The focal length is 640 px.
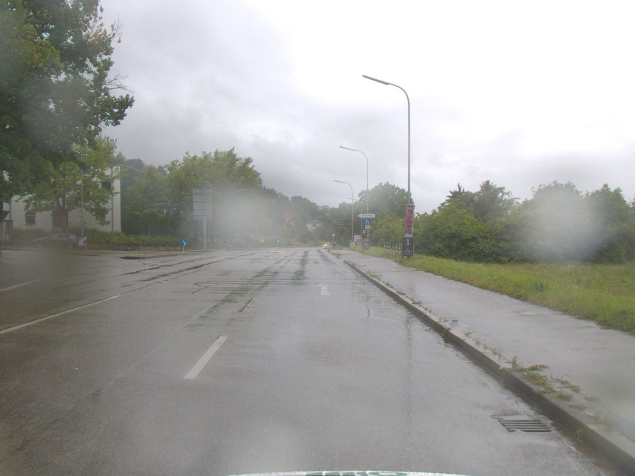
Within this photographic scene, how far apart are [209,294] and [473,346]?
9.09 m

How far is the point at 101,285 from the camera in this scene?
63.3ft

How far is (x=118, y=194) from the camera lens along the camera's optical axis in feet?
257

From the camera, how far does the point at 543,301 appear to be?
496 inches

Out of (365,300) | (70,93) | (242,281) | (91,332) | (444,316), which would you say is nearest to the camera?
(91,332)

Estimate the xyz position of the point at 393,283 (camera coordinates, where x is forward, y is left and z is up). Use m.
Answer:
(19.32, -2.30, -1.29)

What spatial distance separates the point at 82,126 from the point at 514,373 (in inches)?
1020

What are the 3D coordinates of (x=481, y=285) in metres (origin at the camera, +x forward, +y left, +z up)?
(16.78, -4.30, -1.19)

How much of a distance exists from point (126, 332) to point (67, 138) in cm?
2449

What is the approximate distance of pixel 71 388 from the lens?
6.48 meters

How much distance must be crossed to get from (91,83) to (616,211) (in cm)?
6844

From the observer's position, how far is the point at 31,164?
36.1 m

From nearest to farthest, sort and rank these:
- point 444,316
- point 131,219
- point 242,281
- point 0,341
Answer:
point 0,341 → point 444,316 → point 242,281 → point 131,219

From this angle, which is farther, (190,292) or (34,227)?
(34,227)

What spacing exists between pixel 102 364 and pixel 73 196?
67.0 metres

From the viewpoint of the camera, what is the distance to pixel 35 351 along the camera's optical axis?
857 cm

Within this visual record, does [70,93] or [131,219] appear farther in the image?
[131,219]

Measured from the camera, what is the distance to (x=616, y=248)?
79.0m

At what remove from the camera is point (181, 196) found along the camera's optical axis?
79.7m

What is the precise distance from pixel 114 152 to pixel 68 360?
66.7 m

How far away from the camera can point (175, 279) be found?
2189cm

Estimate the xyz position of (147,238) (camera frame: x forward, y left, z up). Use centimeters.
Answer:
(7505, 1991, -3)
